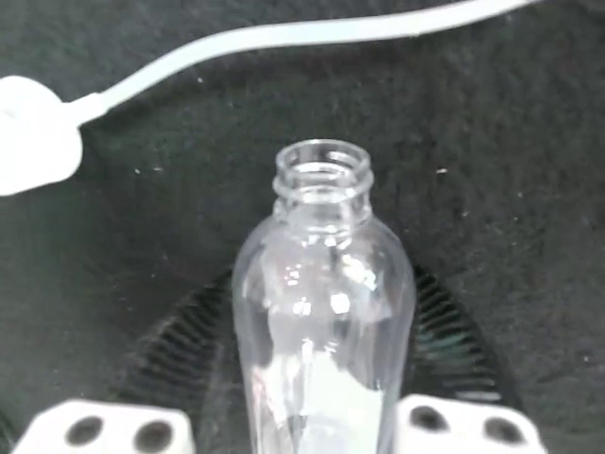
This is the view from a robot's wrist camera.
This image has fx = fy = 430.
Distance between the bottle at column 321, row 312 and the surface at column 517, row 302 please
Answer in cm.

6.4

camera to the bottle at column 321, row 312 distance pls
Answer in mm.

106

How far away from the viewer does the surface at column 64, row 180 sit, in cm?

11.6

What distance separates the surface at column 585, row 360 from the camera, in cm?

14.0

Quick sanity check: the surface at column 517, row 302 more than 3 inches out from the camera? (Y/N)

Y

